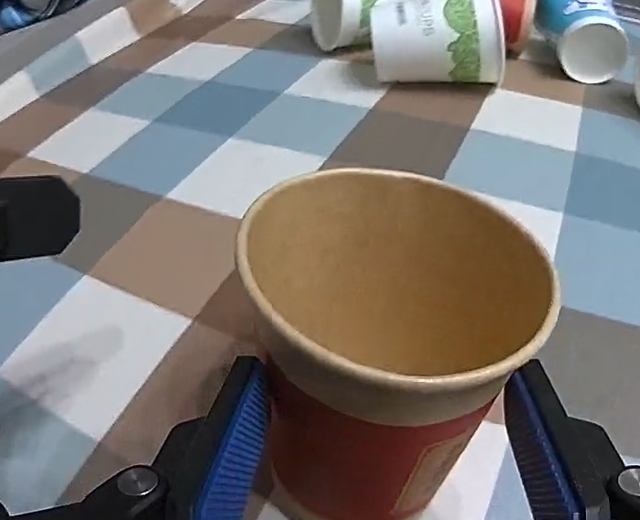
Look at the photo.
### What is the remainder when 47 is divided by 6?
The remainder is 5.

### How far back from the lens is the red cup seen at <396, 350>? Roughly is fine.
17 cm.

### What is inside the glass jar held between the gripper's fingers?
The object between the fingers is not a glass jar but an open cup that appears to be made of paper, and it looks empty.

### Depth reading at point <602, 309>? Roughly is fine.
21 cm.

### What is the direct line distance between the red cup seen at <396, 350> and point <602, 309>? Roughly is fine.
10 cm.

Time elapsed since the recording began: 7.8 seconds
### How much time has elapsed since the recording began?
7.8 seconds

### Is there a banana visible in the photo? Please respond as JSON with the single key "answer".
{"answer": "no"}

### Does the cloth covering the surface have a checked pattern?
Yes, the cloth has a checked pattern.

